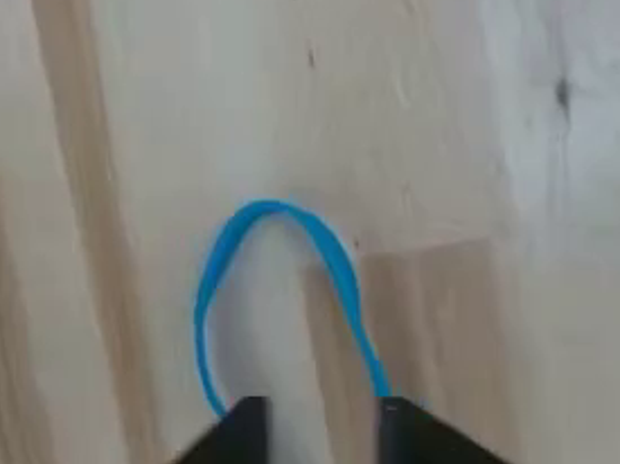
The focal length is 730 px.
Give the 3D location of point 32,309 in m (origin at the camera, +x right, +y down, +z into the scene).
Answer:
(-0.059, 0.017, 0.151)

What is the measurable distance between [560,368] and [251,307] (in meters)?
0.064

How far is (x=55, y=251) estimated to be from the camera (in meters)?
0.151

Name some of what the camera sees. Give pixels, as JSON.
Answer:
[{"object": "band", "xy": [204, 332]}]

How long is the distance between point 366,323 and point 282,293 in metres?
0.018

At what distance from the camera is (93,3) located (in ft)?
0.491

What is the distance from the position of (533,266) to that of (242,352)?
6.1cm

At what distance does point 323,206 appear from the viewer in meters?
0.150

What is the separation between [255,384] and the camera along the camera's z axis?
0.151 metres

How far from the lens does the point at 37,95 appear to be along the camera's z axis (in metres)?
0.150

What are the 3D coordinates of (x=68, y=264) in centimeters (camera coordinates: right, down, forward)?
(-5.1, 0.7, 15.1)

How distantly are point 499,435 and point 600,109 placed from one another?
0.067 m

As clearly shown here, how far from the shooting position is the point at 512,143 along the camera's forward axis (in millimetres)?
148

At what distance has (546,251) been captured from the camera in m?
0.149

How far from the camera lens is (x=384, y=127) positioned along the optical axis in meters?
0.149
